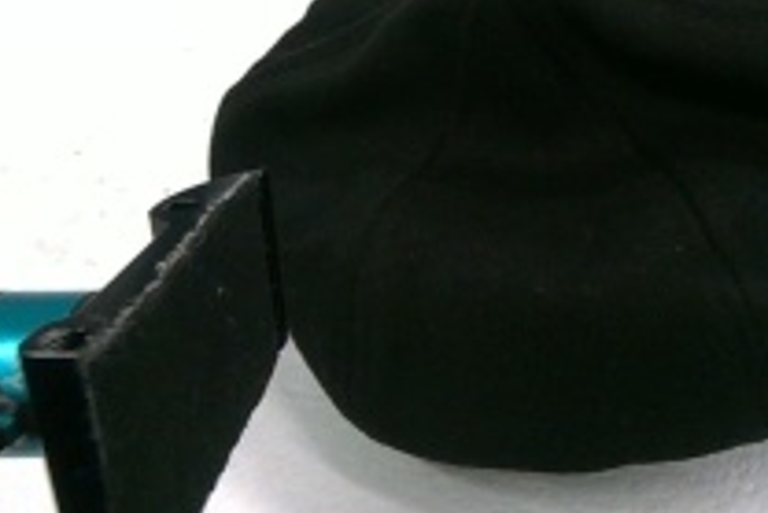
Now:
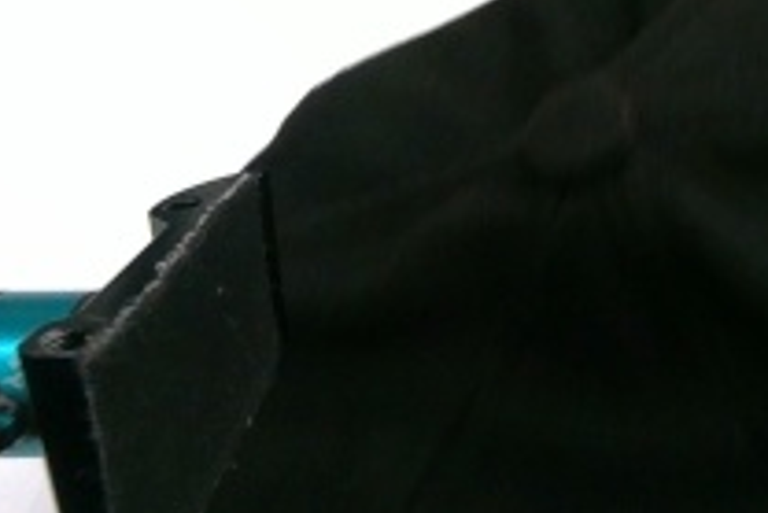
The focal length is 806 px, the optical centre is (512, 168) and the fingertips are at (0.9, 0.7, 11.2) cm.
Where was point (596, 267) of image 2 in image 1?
[503, 29]
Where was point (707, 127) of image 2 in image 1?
out of view
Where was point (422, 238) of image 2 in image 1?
[389, 36]
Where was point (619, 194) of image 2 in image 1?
out of view
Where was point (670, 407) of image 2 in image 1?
[571, 129]
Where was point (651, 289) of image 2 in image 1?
[545, 40]
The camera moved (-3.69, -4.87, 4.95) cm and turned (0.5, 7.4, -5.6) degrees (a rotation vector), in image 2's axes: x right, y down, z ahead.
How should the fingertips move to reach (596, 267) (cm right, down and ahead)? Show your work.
Match in image 1: (503, 29)
Lens distortion: small
Without the rotation = (503, 29) rotated by (-0.5, -7.4, 5.6) degrees = (412, 30)
Disparity in y = 30 - 267 = -237 px
Pixels from centre = 30 - 168 = -138 px
Depth = (focal length * move down - pixels from centre * move ahead) / disparity = (806 * (-4.87) - (-138) * 4.95) / (-237) = (-3925.22 - (-683.1)) / (-237) = -3242.12 / (-237) = 13.7 cm
Right of the camera = (x - centre x) * depth / focal length = (596 - 512) * 13.7 / 806 = 1.4 cm
Down from the camera = (y - centre y) * depth / focal length = (267 - 168) * 13.7 / 806 = 1.7 cm
Offset = (right, down, depth) - fingertips = (1.4, 1.7, 13.7) - (0.9, 0.7, 11.2) = (0.5, 1.0, 2.5) cm
If I closed now, would that point be between the fingertips? no
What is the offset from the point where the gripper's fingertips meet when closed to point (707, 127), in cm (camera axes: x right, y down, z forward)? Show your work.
Match in image 1: out of view, so can't triangulate
Depth: about 13.7 cm
Right of the camera = (x - centre x) * depth / focal length = (707 - 512) * 13.7 / 806 = 3.3 cm
Down from the camera = (y - centre y) * depth / focal length = (127 - 168) * 13.7 / 806 = -0.7 cm
Offset = (right, down, depth) - fingertips = (3.3, -0.7, 13.7) - (0.9, 0.7, 11.2) = (2.4, -1.4, 2.5) cm
If I closed now, would that point be between the fingertips? no
